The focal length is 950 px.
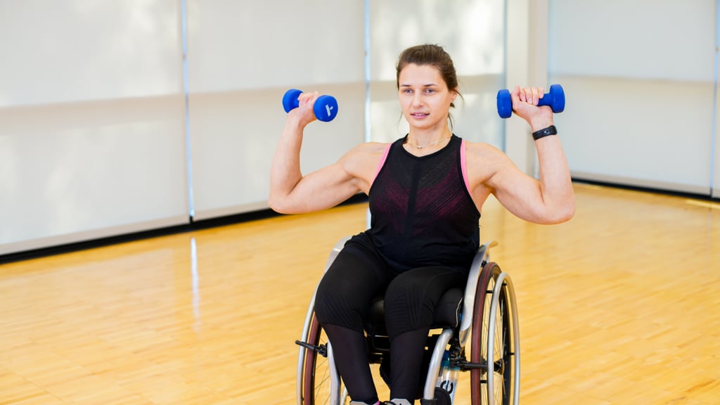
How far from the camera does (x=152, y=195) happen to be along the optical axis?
15.8ft

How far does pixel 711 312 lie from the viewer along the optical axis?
11.5 feet

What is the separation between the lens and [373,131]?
18.7 feet

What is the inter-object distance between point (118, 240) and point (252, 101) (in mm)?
1034

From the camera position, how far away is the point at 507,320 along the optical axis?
7.70 feet

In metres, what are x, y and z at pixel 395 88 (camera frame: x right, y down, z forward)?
(0.21, -0.68, 5.72)

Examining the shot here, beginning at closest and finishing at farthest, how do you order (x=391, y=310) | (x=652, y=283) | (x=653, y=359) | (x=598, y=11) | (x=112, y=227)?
(x=391, y=310)
(x=653, y=359)
(x=652, y=283)
(x=112, y=227)
(x=598, y=11)

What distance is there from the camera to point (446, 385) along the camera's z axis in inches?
81.1

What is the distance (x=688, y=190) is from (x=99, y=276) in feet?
11.5

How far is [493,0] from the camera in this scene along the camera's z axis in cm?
625

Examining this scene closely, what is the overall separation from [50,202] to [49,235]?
15cm

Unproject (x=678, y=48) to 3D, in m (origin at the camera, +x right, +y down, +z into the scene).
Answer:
(1.88, -0.91, 5.62)

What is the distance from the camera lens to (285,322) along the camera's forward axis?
346cm

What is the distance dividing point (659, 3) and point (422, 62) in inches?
153

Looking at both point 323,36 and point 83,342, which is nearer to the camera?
point 83,342

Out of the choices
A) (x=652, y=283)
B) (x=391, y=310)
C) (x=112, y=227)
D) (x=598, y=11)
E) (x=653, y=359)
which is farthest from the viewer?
(x=598, y=11)

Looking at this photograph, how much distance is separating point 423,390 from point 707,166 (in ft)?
13.5

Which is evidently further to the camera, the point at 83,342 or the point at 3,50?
the point at 3,50

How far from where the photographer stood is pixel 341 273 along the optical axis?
2121 mm

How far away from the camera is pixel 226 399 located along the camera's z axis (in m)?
2.76

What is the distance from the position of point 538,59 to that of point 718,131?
128 centimetres

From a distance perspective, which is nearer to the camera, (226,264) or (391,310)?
(391,310)

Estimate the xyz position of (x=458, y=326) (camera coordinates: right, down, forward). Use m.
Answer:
(0.21, 0.27, 2.05)
